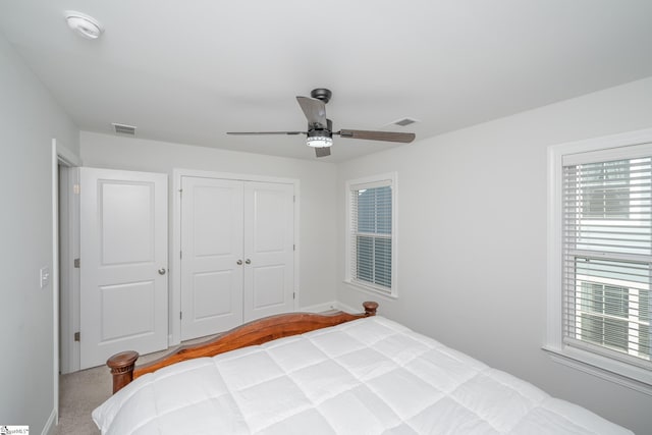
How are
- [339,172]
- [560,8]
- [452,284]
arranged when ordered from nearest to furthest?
1. [560,8]
2. [452,284]
3. [339,172]

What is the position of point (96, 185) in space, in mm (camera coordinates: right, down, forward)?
(-2345, -322, 2867)

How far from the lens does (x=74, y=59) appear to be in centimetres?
161

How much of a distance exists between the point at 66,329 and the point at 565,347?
4429 millimetres

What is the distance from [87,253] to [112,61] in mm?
2132

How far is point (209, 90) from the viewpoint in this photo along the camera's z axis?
1993mm

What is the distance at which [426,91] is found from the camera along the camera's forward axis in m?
2.01

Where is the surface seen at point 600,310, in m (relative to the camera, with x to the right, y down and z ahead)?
(2.00, 0.68, 2.05)

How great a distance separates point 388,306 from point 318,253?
4.52 ft

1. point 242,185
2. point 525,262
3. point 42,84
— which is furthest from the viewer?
point 242,185

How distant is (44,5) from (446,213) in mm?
3188

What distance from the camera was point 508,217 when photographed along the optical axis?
2.48 metres

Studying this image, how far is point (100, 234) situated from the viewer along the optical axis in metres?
2.91

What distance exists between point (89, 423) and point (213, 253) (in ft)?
6.19

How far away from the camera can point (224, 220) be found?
12.1 ft

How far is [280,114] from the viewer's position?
7.95ft

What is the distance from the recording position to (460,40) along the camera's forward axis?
1.44 meters

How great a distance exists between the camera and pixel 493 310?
8.43 ft

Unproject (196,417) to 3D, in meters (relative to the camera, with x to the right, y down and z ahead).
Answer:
(-0.52, 0.80, 1.13)

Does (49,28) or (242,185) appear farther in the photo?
(242,185)

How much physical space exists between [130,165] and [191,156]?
64 centimetres

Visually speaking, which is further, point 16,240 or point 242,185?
point 242,185

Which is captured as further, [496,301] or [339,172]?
[339,172]
